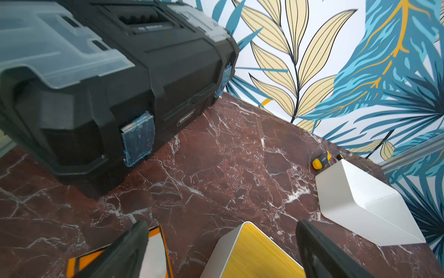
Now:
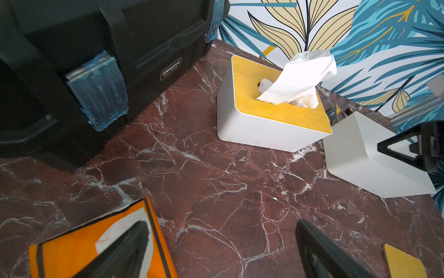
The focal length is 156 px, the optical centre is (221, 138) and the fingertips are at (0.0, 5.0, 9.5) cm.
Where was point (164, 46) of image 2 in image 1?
[185, 103]
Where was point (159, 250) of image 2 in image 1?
[168, 275]
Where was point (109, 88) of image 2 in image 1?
[144, 136]
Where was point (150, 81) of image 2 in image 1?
[169, 127]
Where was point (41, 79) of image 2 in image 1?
[109, 132]
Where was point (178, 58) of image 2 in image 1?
[192, 109]
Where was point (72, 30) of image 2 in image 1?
[132, 101]
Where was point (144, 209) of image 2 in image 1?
[160, 235]
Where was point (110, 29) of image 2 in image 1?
[155, 99]
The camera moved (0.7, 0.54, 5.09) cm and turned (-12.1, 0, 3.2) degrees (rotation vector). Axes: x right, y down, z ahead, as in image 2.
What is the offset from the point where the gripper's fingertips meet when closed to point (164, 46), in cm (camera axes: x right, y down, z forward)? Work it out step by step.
In image 1: (185, 103)
Lens distortion: small, but non-square pixels can throw off triangulation
Estimated depth ~ 21.1 cm
Right of the camera ~ -7.7 cm
Down from the camera ~ -11.7 cm
From the fingertips = (right, down, depth) - fingertips = (-7.7, -11.7, 21.1) - (0.0, 5.0, 9.5) = (-7.7, -16.7, 11.6) cm
Would the fingertips close on that exact spot? no
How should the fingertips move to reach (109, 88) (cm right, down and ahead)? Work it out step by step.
In image 1: (144, 136)
Lens distortion: small
Without the rotation = (144, 136) rotated by (12.1, 0, -3.2) degrees = (141, 107)
Shift in x = 141 - 109 = 32 px
Pixels from centre = 141 - 221 = -80 px
Depth = (focal length * move right - pixels from centre * move ahead) / shift = (156 * 0.7 - (-80) * 5.09) / 32 = (109.2 - (-407.2)) / 32 = 516.4 / 32 = 16.1 cm
Right of the camera ~ -11.6 cm
Down from the camera ~ -4.8 cm
From the fingertips = (right, down, depth) - fingertips = (-11.6, -4.8, 16.1) - (0.0, 5.0, 9.5) = (-11.6, -9.8, 6.6) cm
Would the fingertips close on that exact spot? no
